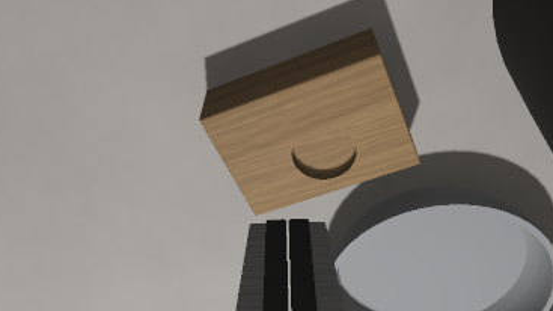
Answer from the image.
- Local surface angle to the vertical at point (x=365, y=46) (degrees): 0°
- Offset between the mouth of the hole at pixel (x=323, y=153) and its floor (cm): 0.4 cm
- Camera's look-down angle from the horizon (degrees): 54°
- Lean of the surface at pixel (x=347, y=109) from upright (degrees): 90°
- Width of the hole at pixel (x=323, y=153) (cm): 2.7 cm
